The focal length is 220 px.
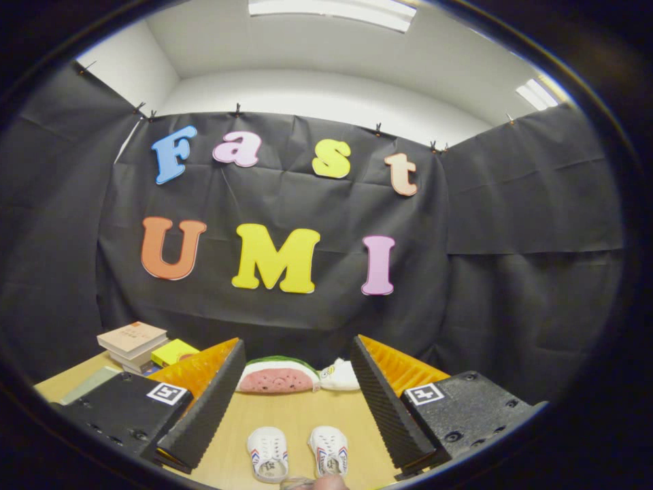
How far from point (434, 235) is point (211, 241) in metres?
1.109

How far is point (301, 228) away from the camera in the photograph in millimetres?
950

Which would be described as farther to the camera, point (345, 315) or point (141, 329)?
point (345, 315)

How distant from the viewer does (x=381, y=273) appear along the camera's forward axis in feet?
3.233

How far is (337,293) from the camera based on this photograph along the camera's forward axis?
3.048 feet

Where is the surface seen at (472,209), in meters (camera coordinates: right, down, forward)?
(0.784, -0.219, 0.961)

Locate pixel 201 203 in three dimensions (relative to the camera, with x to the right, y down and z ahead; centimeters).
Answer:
(-57.1, -22.8, 88.1)

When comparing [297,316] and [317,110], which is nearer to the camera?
[297,316]

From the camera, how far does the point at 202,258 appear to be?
83.2cm

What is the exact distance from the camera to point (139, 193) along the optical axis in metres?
0.785

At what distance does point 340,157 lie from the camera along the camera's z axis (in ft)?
3.472

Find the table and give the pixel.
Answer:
(296,415)

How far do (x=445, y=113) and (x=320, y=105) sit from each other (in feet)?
3.543

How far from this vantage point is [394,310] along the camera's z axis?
0.977 m

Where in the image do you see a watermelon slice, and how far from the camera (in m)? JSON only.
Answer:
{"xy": [277, 376], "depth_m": 0.539}

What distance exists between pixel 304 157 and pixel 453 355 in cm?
138.6

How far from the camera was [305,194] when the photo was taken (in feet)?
3.208

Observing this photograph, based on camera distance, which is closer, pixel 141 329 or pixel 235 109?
pixel 141 329

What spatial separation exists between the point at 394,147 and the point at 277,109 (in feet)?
2.443
